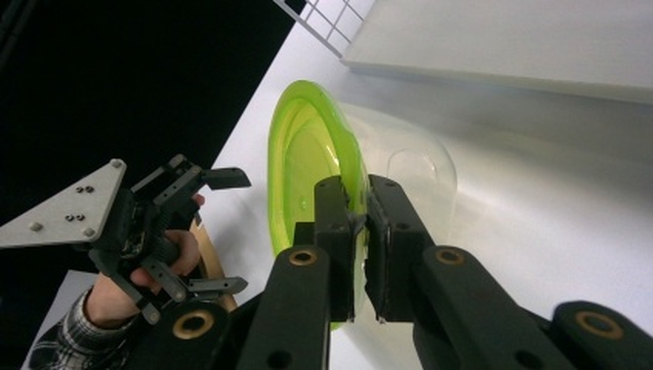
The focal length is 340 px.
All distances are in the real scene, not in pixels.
Please estimate how far the spot at (476,210) lies from the spot at (19,181). Answer: My estimate is 1206 millimetres.
How far is the spot at (476,210) from me, looking through this camera? Answer: About 180 millimetres.
Please tell me the depth of the spot at (616,124) as seen from the camera. Answer: It's 146 millimetres away.
quick check: the spot at (484,56) or the spot at (110,205) closer to cam? Answer: The spot at (484,56).
Now find how far the spot at (616,124) is from the spot at (456,198). Answer: Best guess: 77 millimetres.
